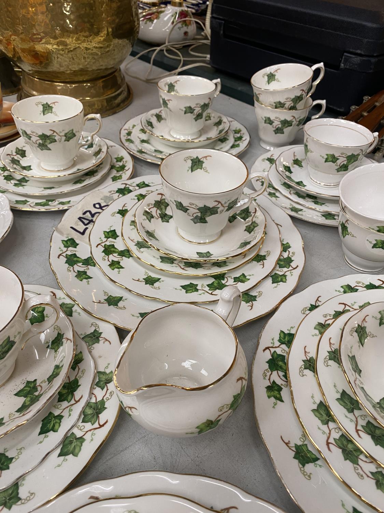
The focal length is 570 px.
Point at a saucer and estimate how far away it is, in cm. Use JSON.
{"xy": [186, 250], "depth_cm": 61.5}
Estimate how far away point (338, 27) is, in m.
0.805
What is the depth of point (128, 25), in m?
0.853
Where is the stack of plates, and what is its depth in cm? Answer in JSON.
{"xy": [168, 261], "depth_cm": 60.1}
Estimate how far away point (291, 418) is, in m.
0.484
